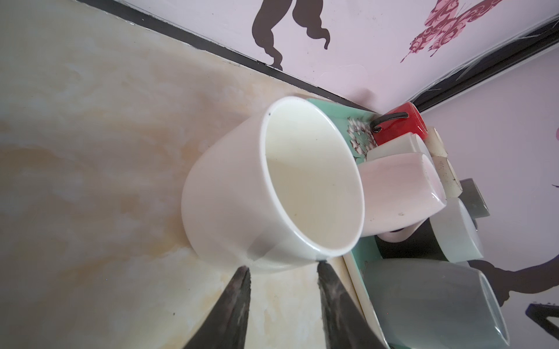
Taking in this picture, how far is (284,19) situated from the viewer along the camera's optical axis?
252 millimetres

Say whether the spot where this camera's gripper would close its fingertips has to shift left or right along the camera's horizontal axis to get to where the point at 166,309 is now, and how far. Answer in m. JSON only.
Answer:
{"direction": "left", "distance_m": 0.065}

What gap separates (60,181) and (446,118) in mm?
818

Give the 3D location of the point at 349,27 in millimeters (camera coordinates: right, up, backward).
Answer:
(104, 202, -304)

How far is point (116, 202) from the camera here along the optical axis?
4.37 inches

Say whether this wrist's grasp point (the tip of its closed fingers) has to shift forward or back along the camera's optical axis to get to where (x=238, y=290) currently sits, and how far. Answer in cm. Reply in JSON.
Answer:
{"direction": "back", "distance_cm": 1.8}

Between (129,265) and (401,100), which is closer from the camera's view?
(129,265)

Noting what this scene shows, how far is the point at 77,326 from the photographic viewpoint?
0.088 metres

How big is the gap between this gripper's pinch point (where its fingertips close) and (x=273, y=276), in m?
0.076

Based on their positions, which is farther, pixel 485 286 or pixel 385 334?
pixel 385 334

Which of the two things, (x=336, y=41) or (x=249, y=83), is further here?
(x=336, y=41)

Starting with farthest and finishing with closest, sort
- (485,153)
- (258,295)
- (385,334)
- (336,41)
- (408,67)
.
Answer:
(485,153) → (408,67) → (336,41) → (385,334) → (258,295)

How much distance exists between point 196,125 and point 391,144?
0.313 metres

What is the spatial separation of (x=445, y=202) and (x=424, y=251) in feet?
0.307

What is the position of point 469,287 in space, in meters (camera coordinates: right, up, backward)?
(0.163, -0.099, -0.169)

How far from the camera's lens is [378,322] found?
0.661 ft

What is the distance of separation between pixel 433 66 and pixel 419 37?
0.172 metres

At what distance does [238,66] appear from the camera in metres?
0.225

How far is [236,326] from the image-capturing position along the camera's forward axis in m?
0.073

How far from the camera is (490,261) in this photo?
547 mm

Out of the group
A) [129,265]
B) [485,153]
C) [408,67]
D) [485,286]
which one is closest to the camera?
[129,265]

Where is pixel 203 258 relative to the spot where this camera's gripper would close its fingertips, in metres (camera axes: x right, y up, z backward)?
(-0.051, -0.005, -0.033)

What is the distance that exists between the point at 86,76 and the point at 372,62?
441mm

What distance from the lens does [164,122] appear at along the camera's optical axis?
14.5 centimetres

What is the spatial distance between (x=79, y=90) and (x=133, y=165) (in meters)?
0.051

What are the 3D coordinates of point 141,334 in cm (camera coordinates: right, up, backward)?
(-7.2, -8.1, -10.0)

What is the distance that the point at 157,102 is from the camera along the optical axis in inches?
5.78
